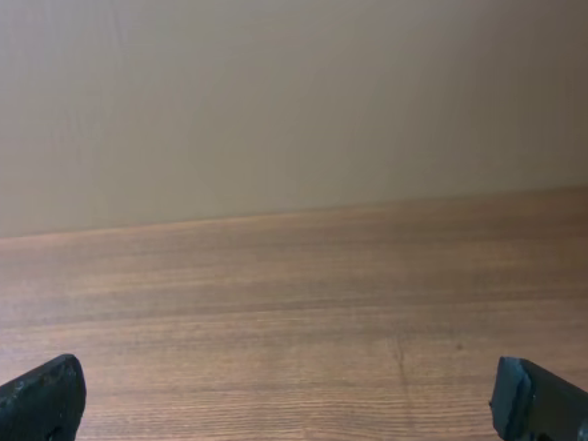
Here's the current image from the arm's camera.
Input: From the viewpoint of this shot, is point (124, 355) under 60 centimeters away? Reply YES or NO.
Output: YES.
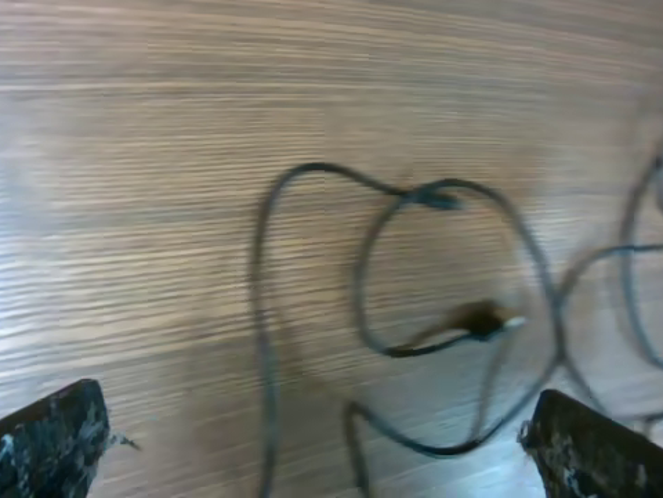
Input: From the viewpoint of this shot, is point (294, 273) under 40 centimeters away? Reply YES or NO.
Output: YES.
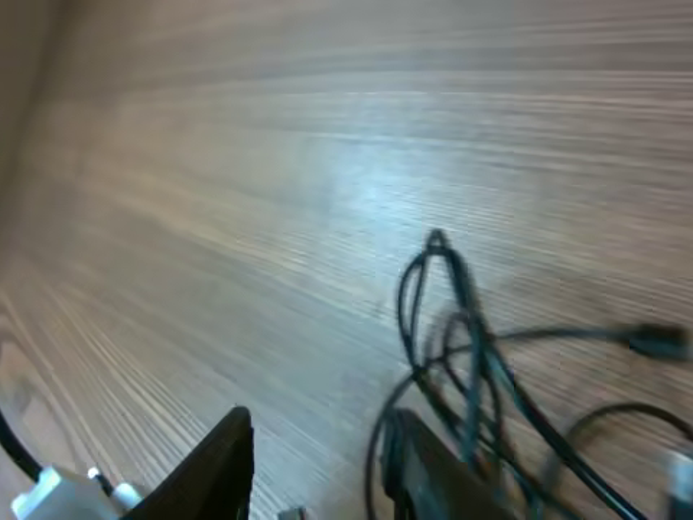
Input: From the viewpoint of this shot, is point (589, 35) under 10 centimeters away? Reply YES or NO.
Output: NO.
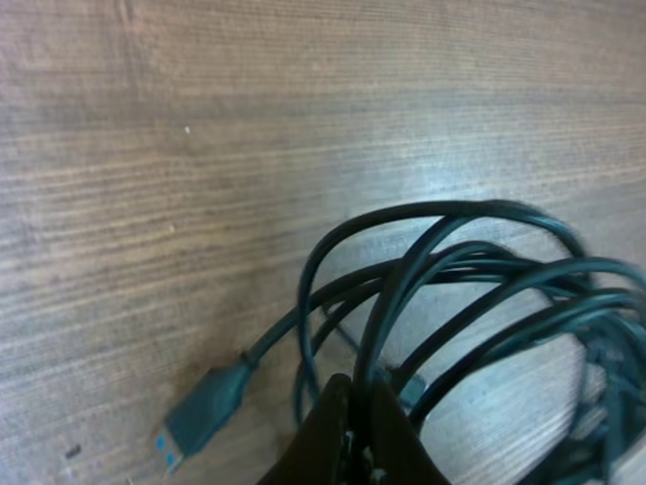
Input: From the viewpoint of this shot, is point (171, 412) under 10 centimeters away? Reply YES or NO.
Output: NO.
